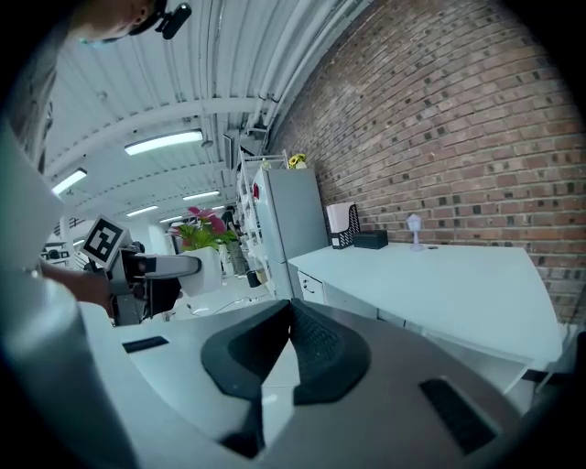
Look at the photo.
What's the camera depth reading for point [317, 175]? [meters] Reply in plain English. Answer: It's about 1.41 m away.
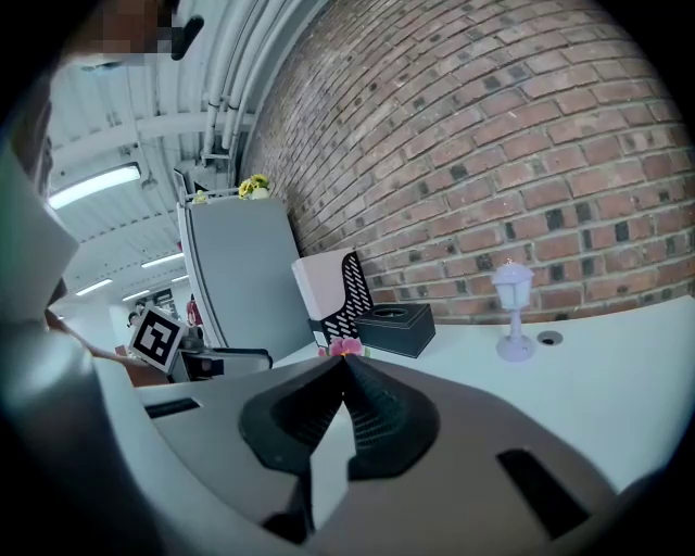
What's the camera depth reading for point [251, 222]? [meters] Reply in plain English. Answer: It's about 0.74 m away.
